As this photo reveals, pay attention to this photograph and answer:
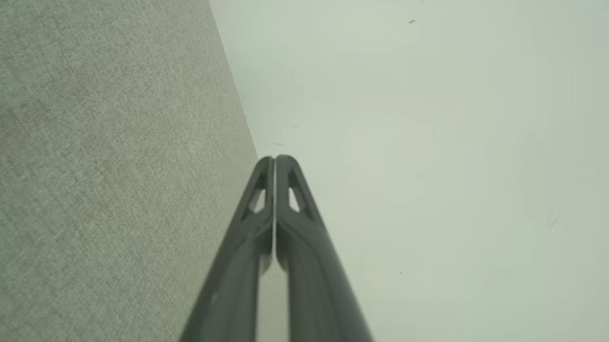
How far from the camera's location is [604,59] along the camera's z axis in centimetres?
46.4

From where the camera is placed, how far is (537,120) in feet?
1.691

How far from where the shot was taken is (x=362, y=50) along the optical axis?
19.13 inches

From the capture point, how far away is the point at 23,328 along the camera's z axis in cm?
13.4

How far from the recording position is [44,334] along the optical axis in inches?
5.61

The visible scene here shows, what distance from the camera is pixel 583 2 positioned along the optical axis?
0.436 metres

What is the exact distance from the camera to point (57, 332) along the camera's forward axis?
0.149 meters

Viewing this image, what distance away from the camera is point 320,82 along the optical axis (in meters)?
0.513

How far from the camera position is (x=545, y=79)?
1.584ft
